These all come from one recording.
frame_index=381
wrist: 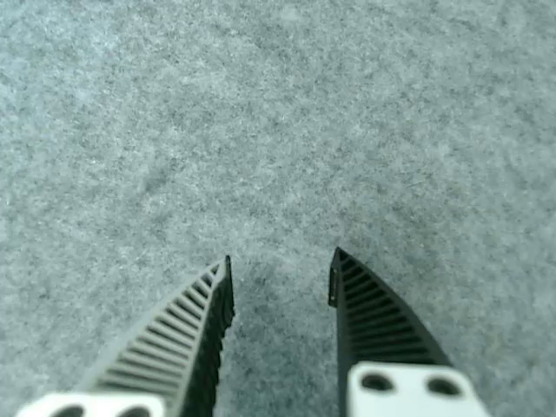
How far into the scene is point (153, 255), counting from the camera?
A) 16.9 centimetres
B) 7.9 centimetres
A)

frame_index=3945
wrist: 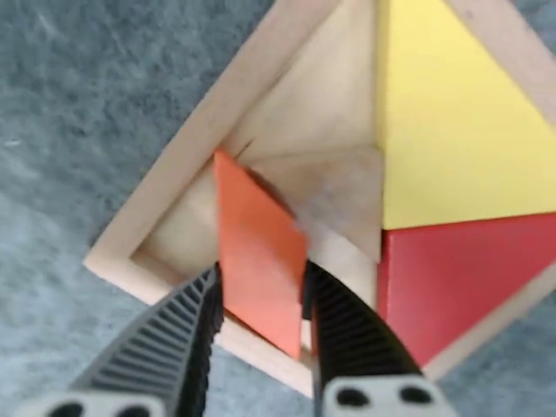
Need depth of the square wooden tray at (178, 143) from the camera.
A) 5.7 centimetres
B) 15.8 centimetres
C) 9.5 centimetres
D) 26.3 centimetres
C)

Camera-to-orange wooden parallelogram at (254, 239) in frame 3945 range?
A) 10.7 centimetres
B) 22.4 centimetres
A)

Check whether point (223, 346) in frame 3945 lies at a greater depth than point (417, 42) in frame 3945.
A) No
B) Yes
B)

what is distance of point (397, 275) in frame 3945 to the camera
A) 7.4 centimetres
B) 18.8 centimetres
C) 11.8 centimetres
C)

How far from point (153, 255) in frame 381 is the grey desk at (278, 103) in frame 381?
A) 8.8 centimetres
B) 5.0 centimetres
A)

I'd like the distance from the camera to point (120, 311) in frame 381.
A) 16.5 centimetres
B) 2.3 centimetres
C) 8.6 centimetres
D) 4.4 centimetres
A)

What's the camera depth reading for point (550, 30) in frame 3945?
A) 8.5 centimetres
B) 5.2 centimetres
A)

